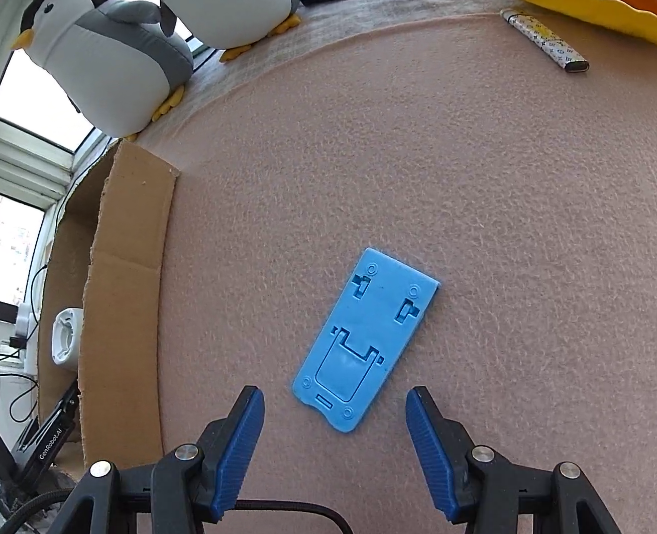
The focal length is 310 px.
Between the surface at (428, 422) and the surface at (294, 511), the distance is 9.7 centimeters.
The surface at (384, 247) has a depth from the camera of 14.3 centimeters.
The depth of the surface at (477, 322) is 11.5 centimeters.
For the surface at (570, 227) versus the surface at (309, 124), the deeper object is the surface at (309, 124).
